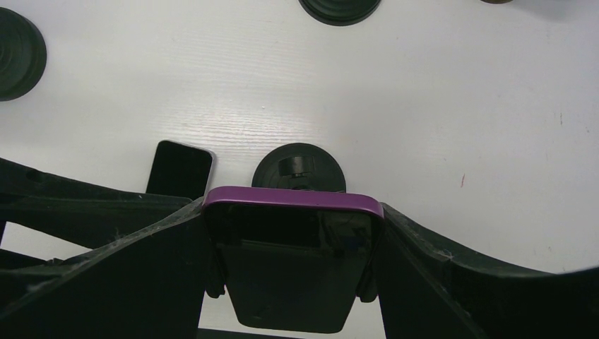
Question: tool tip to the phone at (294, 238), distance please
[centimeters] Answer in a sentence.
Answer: From the end effector fingertips to the phone at (294, 238) it is 2.8 cm.

